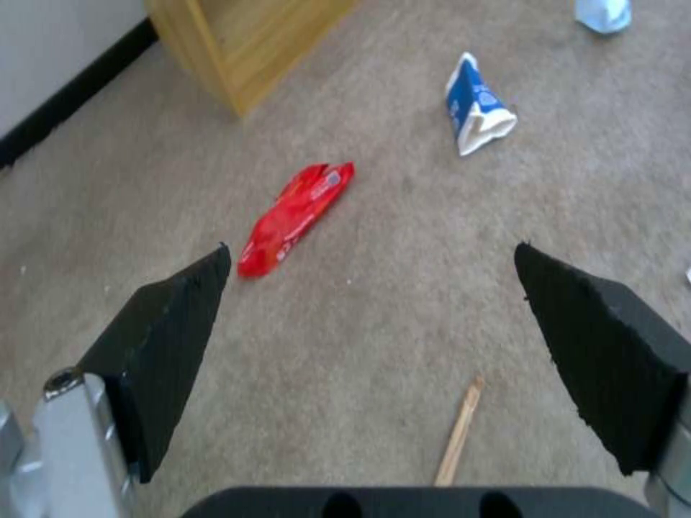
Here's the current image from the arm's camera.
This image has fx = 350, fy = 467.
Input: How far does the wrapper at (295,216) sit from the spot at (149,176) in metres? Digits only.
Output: 0.382
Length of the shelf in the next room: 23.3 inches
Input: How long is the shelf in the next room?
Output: 23.3 inches
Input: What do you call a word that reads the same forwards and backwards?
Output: A palindrome
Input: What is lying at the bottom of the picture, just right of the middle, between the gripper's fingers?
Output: It is a thin, light brown stick that looks like wood.
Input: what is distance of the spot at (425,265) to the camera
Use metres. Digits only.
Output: 0.465
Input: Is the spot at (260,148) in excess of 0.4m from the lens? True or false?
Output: True
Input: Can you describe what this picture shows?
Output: A gripper with two fingers is held over a carpeted floor scattered with a few pieces of litter, with the corner of a wooden piece of furniture near a wall.
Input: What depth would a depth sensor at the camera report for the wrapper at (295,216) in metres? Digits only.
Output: 0.520
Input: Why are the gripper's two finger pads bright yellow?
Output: The finger pads aren't yellow; they are black.
